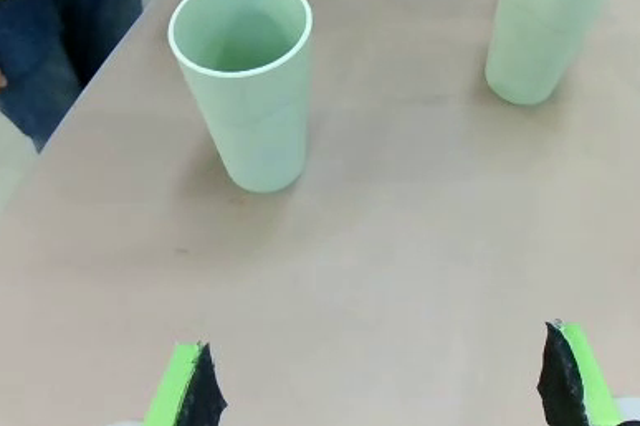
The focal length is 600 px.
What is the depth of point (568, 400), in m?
0.11
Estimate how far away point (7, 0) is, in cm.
66.6
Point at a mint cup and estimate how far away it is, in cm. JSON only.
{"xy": [240, 28], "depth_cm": 41.1}
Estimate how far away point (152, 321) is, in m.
0.42
